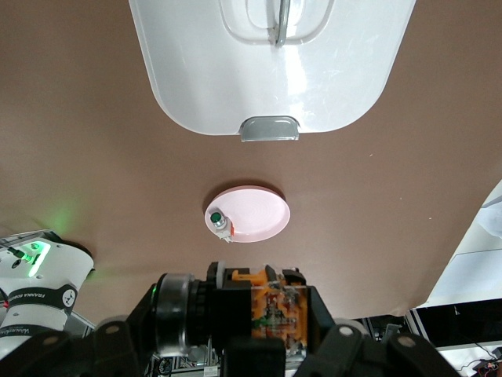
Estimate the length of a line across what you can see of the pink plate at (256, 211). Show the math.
Physical span: about 18.1 cm
Edge pixels: (205, 214), (289, 214)
Span in pixels = 289 - 205 = 84 px
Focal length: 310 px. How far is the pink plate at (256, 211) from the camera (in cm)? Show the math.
Depth = focal length * physical span / span in pixels = 310 * 18.1 / 84 = 66.8 cm
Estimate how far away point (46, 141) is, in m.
0.503
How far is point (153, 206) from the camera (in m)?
0.636
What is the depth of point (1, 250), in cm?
67.8
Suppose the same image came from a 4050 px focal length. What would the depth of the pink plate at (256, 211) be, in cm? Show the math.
Depth = focal length * physical span / span in pixels = 4050 * 18.1 / 84 = 872.7 cm
